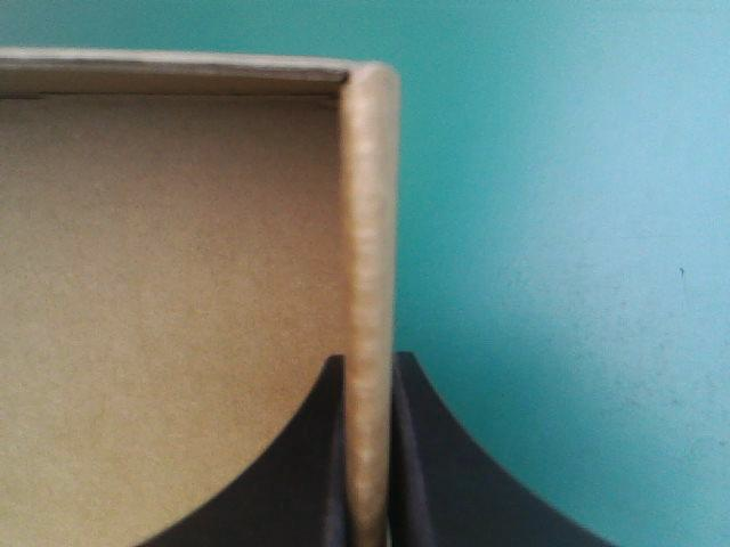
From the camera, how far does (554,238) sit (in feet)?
1.122

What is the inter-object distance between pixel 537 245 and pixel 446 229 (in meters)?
0.059

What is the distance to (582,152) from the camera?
351 millimetres

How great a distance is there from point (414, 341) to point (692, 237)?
0.168 meters

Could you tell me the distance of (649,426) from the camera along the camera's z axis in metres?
0.294

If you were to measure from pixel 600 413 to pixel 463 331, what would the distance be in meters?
0.086

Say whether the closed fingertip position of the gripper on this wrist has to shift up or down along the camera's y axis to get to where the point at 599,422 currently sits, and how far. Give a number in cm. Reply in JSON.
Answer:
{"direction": "down", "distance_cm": 6.2}

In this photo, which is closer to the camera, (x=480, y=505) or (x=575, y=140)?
(x=480, y=505)

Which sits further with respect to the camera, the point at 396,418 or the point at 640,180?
the point at 640,180

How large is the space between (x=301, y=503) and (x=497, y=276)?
295mm

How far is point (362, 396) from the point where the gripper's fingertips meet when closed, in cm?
2.9

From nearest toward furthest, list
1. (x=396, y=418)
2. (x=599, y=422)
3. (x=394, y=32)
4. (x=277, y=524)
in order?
(x=277, y=524)
(x=396, y=418)
(x=599, y=422)
(x=394, y=32)

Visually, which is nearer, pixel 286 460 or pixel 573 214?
pixel 286 460

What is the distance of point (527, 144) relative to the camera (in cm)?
36.7

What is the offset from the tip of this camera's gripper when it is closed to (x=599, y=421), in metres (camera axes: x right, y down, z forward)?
(0.125, 0.061, 0.182)

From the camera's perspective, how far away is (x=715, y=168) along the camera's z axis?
0.318m

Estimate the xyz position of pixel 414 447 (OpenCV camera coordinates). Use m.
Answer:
(0.007, 0.030, 0.084)

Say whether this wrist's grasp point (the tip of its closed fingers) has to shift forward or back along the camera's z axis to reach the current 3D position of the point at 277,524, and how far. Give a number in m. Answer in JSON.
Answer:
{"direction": "back", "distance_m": 0.059}

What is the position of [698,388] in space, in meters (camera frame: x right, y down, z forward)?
(0.171, 0.072, 0.291)

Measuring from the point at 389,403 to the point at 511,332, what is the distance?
0.256 m

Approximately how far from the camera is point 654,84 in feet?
1.132

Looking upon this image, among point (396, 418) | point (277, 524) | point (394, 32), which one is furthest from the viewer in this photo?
point (394, 32)

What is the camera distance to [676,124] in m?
0.333

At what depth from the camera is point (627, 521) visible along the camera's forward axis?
0.286 metres

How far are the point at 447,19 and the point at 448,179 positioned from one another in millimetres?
129

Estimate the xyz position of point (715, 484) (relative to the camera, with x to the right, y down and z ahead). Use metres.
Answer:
(0.171, 0.116, 0.276)

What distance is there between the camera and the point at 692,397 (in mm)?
290
